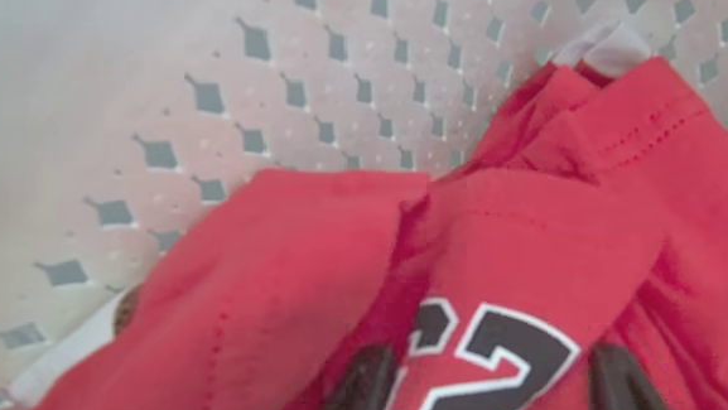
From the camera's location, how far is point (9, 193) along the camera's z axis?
0.120 meters

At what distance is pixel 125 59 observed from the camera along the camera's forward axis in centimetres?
12.0

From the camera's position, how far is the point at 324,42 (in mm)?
144

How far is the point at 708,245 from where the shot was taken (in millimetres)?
109

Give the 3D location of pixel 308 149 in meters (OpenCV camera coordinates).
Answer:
(-0.013, -0.013, 0.161)

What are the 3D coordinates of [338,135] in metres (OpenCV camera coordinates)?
(-0.006, -0.017, 0.163)

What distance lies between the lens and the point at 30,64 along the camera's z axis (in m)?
0.110

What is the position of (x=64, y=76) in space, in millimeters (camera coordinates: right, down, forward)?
(-47, -20, 115)

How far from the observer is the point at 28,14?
0.346 ft

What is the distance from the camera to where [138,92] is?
0.412 ft

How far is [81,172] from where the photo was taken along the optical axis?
0.127 m

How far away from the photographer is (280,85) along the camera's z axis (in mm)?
145
